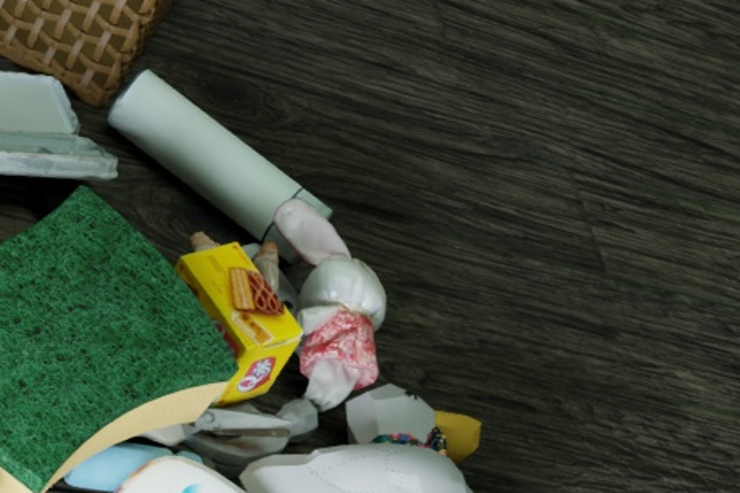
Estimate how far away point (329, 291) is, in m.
1.287
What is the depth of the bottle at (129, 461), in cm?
117.8
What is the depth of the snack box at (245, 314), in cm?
122.4
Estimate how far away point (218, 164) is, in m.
1.385
